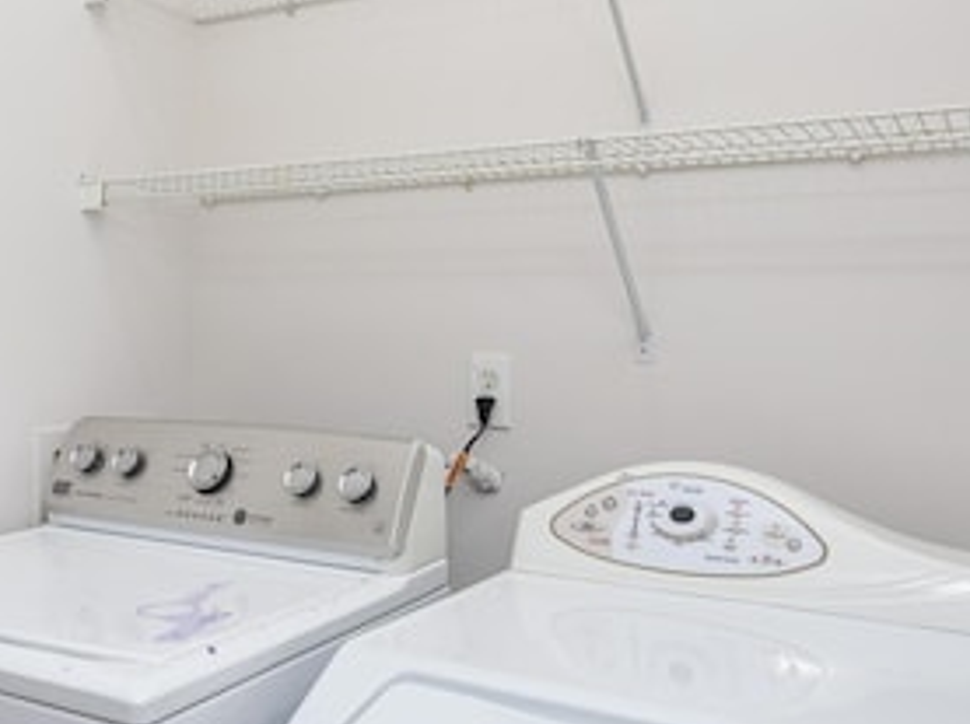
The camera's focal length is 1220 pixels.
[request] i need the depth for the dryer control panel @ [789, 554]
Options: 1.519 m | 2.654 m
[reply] 1.519 m
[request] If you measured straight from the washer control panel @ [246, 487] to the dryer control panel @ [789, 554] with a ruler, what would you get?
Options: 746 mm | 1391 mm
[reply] 746 mm
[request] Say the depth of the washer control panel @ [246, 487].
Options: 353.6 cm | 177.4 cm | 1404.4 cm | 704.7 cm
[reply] 177.4 cm
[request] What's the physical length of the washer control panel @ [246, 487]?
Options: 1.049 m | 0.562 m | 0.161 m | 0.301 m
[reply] 0.562 m
